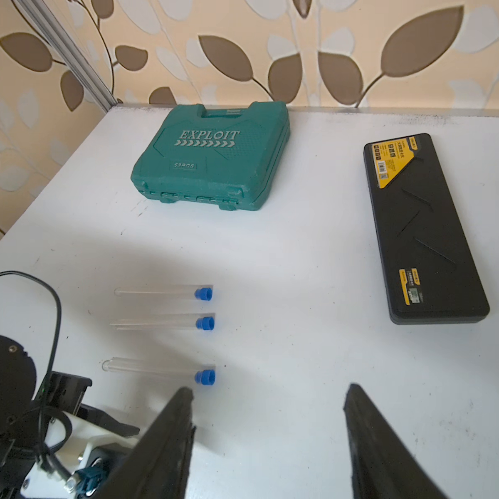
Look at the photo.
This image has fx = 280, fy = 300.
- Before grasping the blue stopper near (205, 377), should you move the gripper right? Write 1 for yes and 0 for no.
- 0
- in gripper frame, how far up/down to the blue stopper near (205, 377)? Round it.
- Move the gripper 19 cm down.
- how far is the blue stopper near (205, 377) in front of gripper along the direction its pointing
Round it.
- The blue stopper near (205, 377): 17 cm.
